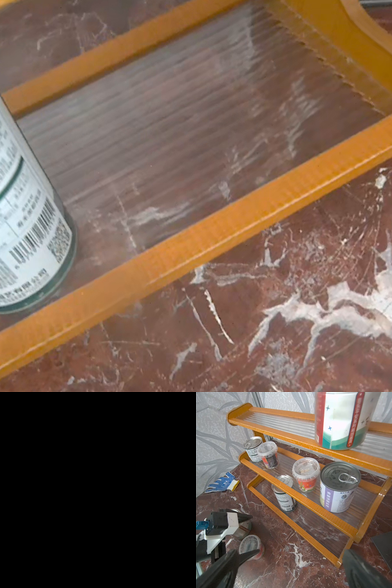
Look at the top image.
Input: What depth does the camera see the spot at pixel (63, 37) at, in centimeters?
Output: 38.5cm
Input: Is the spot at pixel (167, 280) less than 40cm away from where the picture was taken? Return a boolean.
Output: true
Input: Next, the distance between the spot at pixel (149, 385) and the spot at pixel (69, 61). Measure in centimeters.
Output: 24.5cm
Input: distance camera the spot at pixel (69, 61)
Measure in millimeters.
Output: 349mm
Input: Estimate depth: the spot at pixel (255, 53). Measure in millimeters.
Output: 345mm
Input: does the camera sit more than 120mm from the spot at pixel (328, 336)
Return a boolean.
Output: true
